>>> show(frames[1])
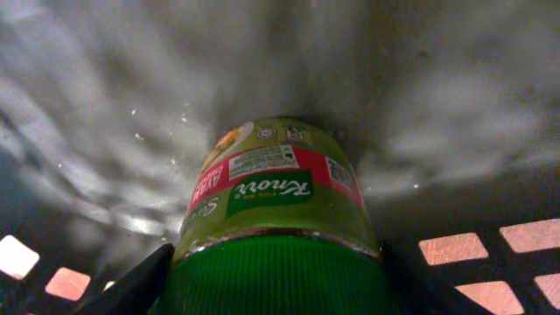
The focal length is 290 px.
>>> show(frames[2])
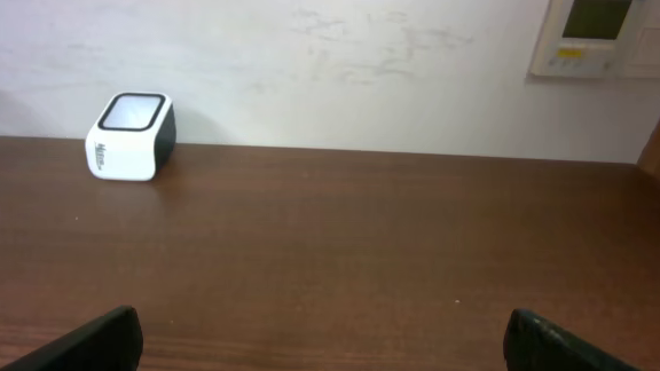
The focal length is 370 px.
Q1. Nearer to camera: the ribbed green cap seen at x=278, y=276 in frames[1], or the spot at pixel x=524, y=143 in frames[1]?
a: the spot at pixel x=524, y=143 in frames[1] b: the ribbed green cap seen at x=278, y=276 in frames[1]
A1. b

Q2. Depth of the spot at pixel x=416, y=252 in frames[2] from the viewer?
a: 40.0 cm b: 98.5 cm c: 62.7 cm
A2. a

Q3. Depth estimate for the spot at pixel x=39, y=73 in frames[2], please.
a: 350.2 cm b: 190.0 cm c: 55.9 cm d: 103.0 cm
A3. c

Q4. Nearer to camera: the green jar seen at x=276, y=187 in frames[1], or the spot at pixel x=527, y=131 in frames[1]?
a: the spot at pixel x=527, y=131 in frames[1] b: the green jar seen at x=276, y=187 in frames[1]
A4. b

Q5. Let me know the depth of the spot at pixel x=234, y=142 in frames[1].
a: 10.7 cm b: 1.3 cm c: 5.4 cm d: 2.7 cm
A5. a

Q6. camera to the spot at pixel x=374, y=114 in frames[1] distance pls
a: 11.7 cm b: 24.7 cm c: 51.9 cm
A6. a

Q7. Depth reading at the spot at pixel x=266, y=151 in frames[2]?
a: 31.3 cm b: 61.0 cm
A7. b

